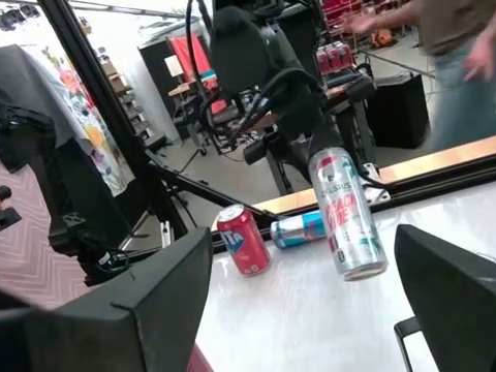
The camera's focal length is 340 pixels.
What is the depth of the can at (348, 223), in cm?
39.3
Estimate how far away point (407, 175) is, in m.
0.749
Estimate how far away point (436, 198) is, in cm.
63.2
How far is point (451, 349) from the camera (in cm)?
8.3
